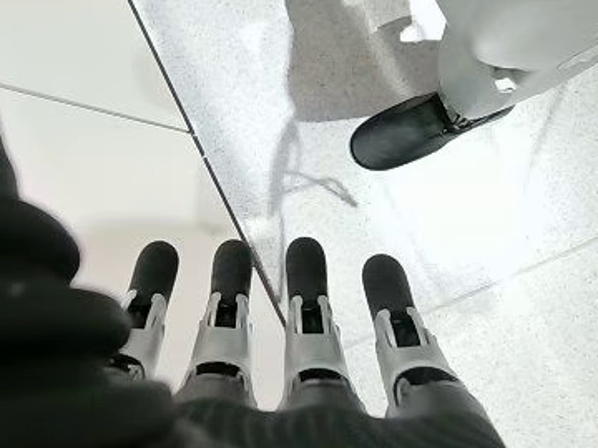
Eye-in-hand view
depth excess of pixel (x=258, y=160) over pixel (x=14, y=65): 314 millimetres
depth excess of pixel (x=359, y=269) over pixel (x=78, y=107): 267 millimetres
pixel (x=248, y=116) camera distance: 567 millimetres
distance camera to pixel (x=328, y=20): 554 millimetres
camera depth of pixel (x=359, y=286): 573 millimetres
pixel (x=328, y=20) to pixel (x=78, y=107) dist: 343 millimetres
